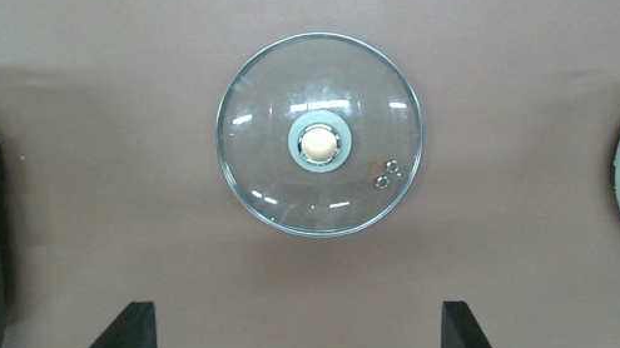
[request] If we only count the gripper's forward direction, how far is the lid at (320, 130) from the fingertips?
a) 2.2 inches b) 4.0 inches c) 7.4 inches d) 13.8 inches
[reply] d
